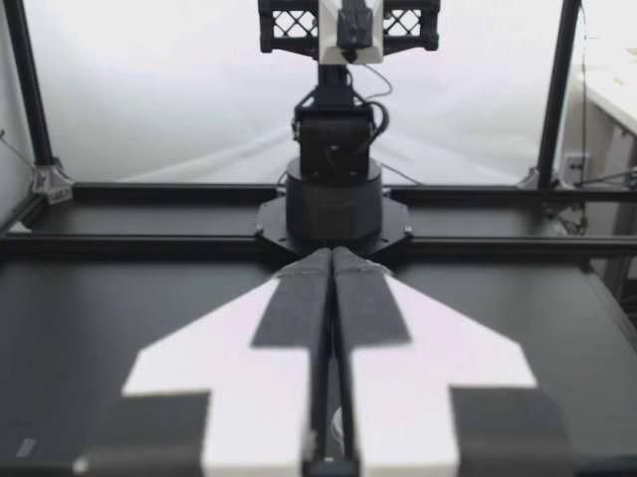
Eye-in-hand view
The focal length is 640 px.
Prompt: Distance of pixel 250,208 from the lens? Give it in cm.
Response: It's about 91.0 cm away.

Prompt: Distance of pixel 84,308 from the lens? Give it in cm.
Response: It's about 68.5 cm away.

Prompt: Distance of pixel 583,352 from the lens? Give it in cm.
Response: It's about 61.8 cm away.

